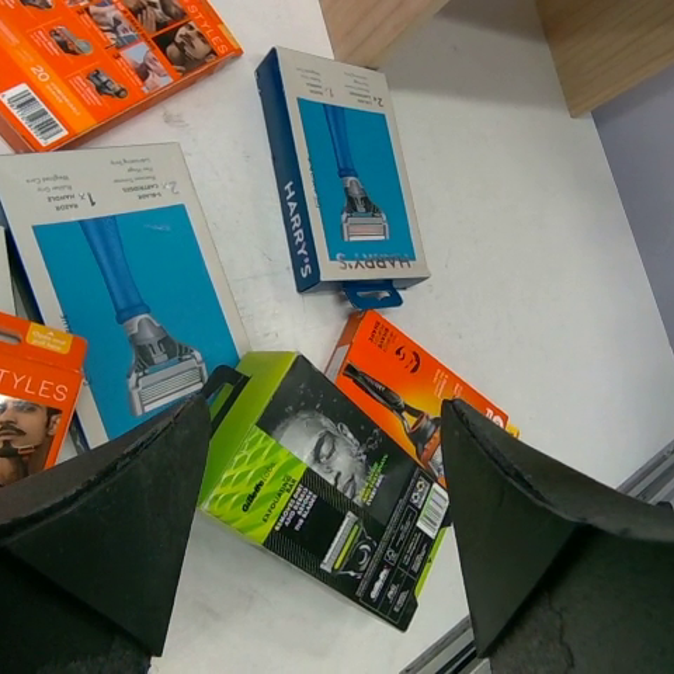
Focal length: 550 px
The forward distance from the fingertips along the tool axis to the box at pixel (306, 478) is 2.1 in.
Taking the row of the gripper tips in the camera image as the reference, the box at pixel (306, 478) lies below it.
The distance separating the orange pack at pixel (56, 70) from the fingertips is 11.9 in.
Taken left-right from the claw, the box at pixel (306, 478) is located 0.7 in to the left.
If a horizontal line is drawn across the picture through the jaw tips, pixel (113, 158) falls above it.
